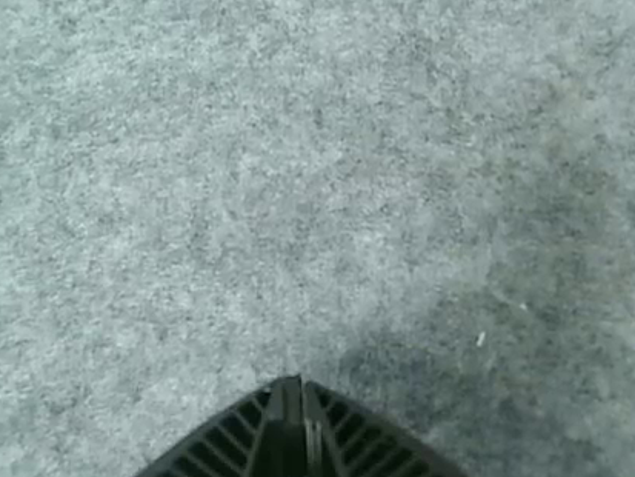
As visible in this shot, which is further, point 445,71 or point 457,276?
point 445,71

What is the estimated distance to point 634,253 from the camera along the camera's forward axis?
0.546 feet

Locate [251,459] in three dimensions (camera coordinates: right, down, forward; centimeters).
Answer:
(-1.0, 3.3, 10.3)

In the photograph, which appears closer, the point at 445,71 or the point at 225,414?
the point at 225,414

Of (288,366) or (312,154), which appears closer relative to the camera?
(288,366)

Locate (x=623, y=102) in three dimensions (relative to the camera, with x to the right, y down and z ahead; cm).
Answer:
(8.1, -3.6, 18.4)

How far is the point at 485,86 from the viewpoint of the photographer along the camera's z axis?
19.1 cm

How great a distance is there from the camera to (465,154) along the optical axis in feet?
0.599

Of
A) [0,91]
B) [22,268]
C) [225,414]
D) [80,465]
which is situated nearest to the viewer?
[225,414]

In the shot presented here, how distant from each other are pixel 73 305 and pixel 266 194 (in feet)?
0.185

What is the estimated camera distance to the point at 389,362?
0.530 ft

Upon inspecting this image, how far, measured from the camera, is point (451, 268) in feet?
0.557

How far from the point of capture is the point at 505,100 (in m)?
0.189

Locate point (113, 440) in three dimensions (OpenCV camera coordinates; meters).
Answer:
(-0.047, 0.047, 0.161)

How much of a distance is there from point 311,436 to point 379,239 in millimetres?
71

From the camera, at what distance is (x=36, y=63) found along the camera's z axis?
211 mm

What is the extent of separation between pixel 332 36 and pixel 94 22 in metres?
0.072

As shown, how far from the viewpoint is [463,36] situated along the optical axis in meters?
0.199

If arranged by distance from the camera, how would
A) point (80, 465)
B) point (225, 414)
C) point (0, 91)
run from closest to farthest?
1. point (225, 414)
2. point (80, 465)
3. point (0, 91)

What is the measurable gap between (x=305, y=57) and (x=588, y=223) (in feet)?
0.298

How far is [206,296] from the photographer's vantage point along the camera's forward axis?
17.4 centimetres

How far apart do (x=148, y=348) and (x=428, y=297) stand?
69mm
